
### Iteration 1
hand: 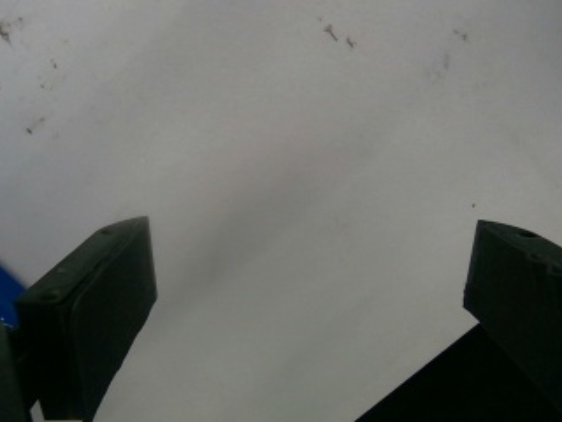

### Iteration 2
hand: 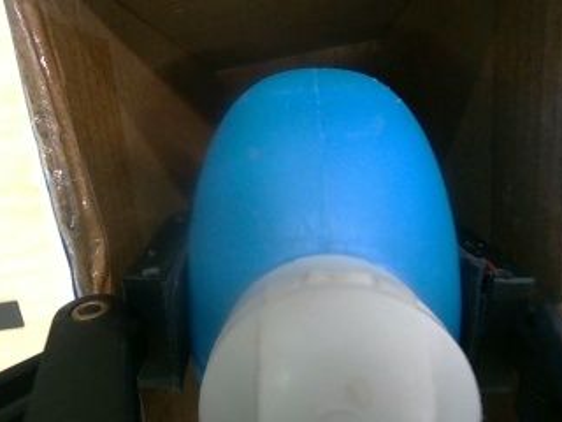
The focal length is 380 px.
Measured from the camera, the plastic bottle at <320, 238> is 6.7 centimetres away.
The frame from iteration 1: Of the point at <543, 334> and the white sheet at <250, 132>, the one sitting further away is the white sheet at <250, 132>.
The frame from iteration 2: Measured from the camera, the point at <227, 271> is 7.1 centimetres away.
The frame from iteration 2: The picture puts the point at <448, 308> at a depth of 7.4 centimetres.
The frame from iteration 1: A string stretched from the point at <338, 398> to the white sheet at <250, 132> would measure 14.8 centimetres.
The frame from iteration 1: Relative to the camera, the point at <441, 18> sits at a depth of 17.3 centimetres.
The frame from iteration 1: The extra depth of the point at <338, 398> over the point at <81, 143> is 3.7 centimetres.
